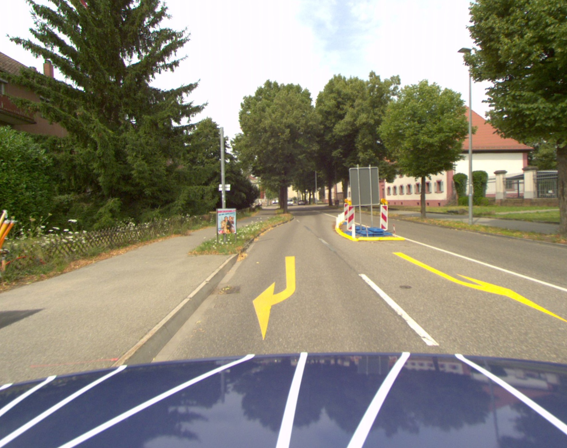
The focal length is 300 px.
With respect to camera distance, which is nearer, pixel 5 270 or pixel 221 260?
pixel 5 270

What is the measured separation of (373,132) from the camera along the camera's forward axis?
2824cm

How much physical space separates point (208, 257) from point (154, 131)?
10.8 m

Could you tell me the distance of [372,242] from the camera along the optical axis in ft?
36.3

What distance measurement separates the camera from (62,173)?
14.3 m

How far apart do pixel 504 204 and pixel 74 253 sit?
32.8 metres

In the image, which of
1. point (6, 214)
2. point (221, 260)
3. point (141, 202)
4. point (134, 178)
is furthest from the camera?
point (141, 202)

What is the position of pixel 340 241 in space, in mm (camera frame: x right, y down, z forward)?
(2249, 671, 11620)

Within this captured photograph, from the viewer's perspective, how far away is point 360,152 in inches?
1162

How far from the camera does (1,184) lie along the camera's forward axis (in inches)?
459

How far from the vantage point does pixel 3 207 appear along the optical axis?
11721 mm

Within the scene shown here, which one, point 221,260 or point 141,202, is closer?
point 221,260

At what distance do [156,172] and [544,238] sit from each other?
703 inches

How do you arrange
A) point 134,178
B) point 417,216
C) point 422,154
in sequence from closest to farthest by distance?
point 134,178
point 422,154
point 417,216

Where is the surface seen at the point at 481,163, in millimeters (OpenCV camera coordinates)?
(25298, -7720, 36110)

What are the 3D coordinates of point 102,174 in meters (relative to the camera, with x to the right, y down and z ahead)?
(-8.33, -2.34, 14.53)

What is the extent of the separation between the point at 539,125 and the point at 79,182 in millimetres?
19217

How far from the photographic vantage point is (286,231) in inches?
623

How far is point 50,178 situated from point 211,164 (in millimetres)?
22962

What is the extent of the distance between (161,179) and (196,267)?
10381 mm

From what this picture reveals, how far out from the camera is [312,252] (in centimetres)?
950

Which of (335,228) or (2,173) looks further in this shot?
(335,228)

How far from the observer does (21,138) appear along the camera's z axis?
42.7 feet
